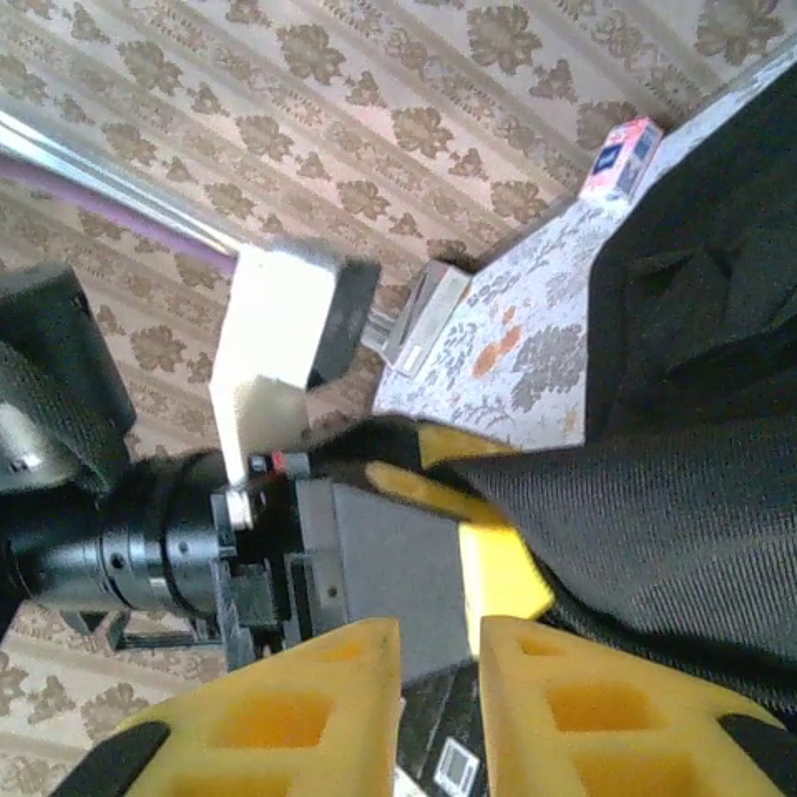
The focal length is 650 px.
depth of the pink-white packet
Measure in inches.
22.5 inches
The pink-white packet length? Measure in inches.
3.2 inches
